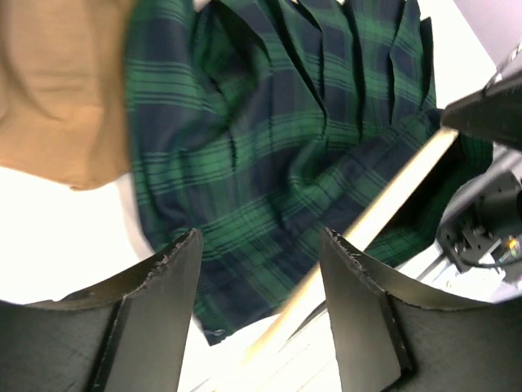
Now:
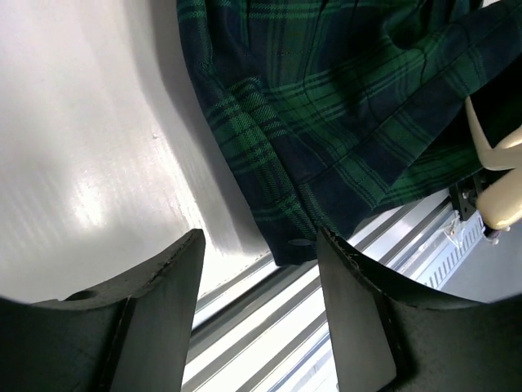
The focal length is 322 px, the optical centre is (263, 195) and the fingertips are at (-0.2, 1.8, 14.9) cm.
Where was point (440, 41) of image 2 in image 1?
[333, 174]
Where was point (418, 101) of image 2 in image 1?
[329, 215]
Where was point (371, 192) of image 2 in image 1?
[274, 292]
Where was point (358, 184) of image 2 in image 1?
[263, 287]
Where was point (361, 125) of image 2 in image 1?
[287, 235]
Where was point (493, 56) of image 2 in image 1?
[390, 171]
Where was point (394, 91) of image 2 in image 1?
[309, 210]
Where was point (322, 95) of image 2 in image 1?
[257, 216]
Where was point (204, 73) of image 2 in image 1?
[149, 233]
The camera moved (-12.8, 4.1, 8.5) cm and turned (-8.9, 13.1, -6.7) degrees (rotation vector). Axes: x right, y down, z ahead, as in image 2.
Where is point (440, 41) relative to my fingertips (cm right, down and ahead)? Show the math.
In image 1: (333, 174)
Lens distortion: small
Without the rotation = (333, 174) rotated by (8.9, -13.1, 6.7) degrees = (264, 128)
Shift in x = 264 - 440 = -176 px
Pixels from centre = 264 - 263 = 1 px
Depth = (focal length * move right - pixels from centre * move ahead) / shift = (322 * (-12.8) - 1 * 8.5) / (-176) = (-4121.6 - 8.5) / (-176) = -4130.1 / (-176) = 23.5 cm
Right of the camera: about 13.1 cm
Down from the camera: about -11.3 cm
From the fingertips = (right, down, depth) - fingertips = (13.1, -11.3, 23.5) - (-0.2, 1.8, 14.9) = (13.3, -13.1, 8.6) cm
Between the fingers? no
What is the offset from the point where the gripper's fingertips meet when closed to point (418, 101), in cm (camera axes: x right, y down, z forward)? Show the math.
In image 1: (329, 215)
Lens distortion: small
Without the rotation = (329, 215) rotated by (8.9, -13.1, 6.7) degrees = (255, 168)
Shift in x = 255 - 418 = -163 px
Pixels from centre = 255 - 263 = -8 px
Depth = (focal length * move right - pixels from centre * move ahead) / shift = (322 * (-12.8) - (-8) * 8.5) / (-163) = (-4121.6 - (-68)) / (-163) = -4053.6 / (-163) = 24.9 cm
Right of the camera = (x - centre x) * depth / focal length = (418 - 263) * 24.9 / 322 = 12.0 cm
Down from the camera = (y - centre y) * depth / focal length = (101 - 195) * 24.9 / 322 = -7.3 cm
From the fingertips = (right, down, depth) - fingertips = (12.0, -7.3, 24.9) - (-0.2, 1.8, 14.9) = (12.2, -9.1, 10.0) cm
Between the fingers? no
